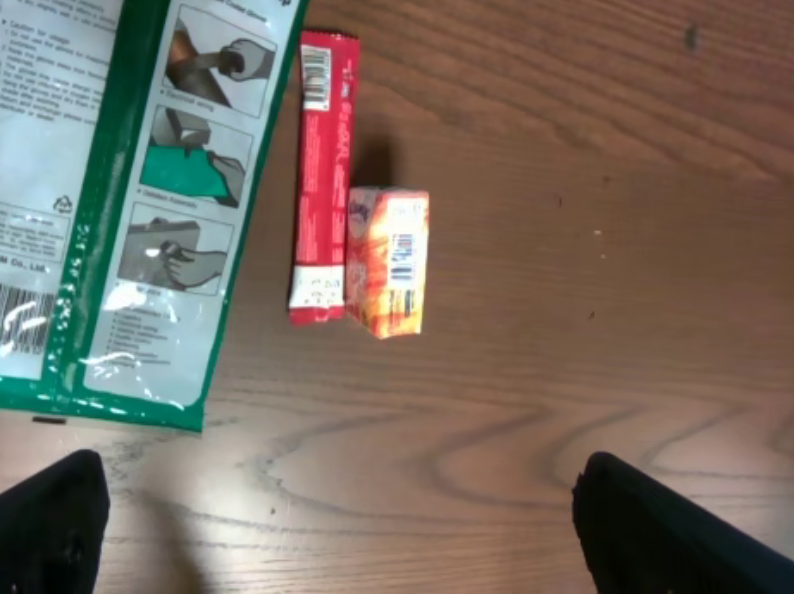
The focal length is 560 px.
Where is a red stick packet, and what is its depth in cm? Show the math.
Pixel: (329, 50)
Opposite edges: (318, 320), (330, 32)
Apparent span = √((330 - 318)² + (320 - 32)²) = 288 px
True span ≈ 15.5 cm
Distance from the camera = focal length × true span / apparent span = 560 × 15.5 / 288 = 30.1 cm
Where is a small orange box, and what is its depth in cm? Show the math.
Pixel: (388, 212)
Opposite edges: (387, 188), (387, 336)
Apparent span = 336 - 188 = 148 px
True span ≈ 7.5 cm
Distance from the camera = focal length × true span / apparent span = 560 × 7.5 / 148 = 28.4 cm
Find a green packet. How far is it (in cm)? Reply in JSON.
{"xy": [131, 83], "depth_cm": 26.0}
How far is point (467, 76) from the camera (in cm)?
32.6
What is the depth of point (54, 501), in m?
0.079
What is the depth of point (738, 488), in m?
0.475
